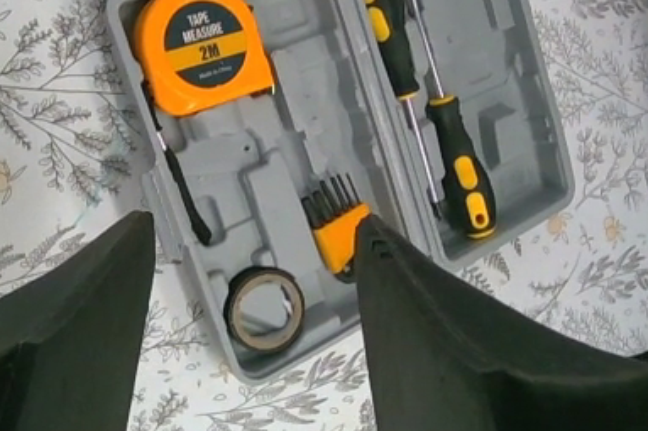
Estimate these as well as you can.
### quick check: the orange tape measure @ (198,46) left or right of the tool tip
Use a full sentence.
The lateral correction needed for the orange tape measure @ (198,46) is to the left.

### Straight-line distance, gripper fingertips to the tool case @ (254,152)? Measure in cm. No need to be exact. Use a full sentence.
Measured from the fingertips, the tool case @ (254,152) is 18 centimeters away.

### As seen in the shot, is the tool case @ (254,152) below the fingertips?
No.

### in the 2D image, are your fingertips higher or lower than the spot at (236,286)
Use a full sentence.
The fingertips are higher in the 2D image.

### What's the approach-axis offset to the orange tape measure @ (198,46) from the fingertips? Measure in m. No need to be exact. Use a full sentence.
The fingertips would draw even with the orange tape measure @ (198,46) after a forward move of 0.15 meters.

